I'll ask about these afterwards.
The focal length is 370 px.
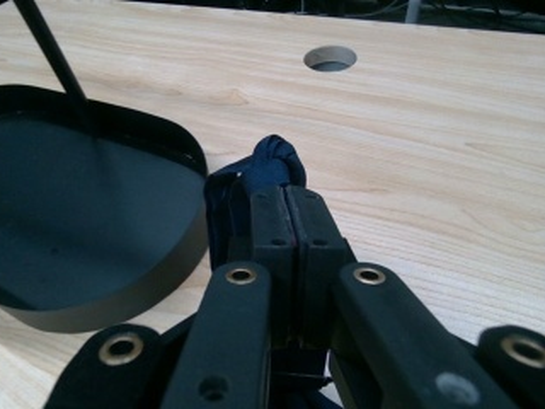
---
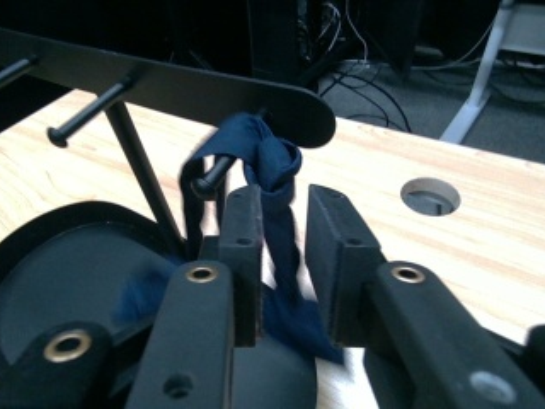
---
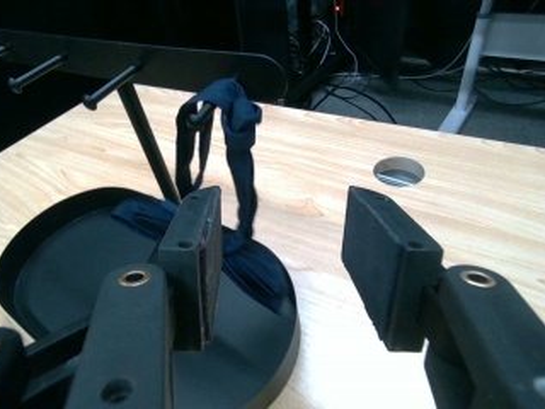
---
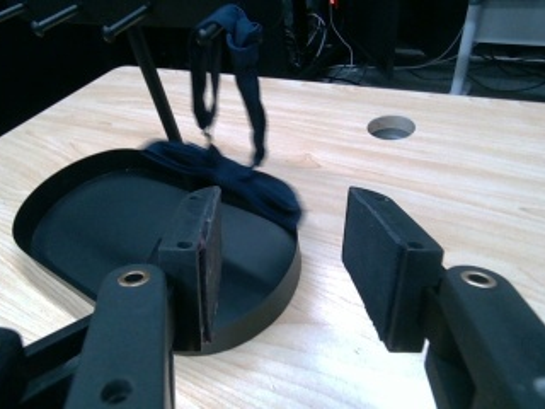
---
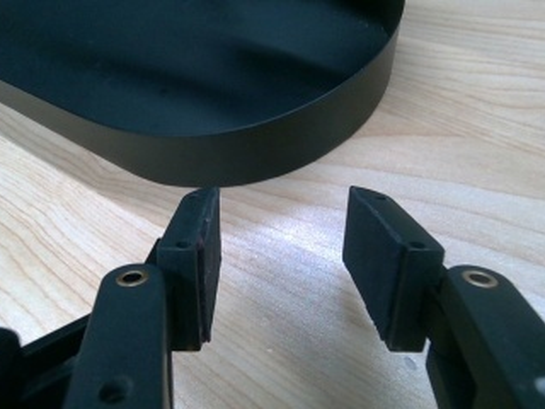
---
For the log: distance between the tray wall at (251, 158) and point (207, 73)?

2.9 inches.

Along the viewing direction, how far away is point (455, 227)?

4.9 inches.

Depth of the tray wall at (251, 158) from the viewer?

5.0 inches.

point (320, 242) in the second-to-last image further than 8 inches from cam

Yes.

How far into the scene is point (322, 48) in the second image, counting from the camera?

66.3 inches.

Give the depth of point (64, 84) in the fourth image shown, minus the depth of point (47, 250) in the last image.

35.7 inches.

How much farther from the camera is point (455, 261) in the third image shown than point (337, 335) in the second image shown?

8.5 inches.

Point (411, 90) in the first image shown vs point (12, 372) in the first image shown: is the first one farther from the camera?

Yes.

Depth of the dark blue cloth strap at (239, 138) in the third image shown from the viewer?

6.6 inches.

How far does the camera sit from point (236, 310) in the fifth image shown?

4.6 inches.

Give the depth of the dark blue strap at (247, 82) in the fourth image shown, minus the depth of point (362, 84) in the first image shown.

-4.7 inches.

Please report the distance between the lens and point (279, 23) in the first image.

16.2 inches.

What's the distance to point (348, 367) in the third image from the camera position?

9.8 inches.

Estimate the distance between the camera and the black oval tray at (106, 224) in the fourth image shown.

14.1 inches.

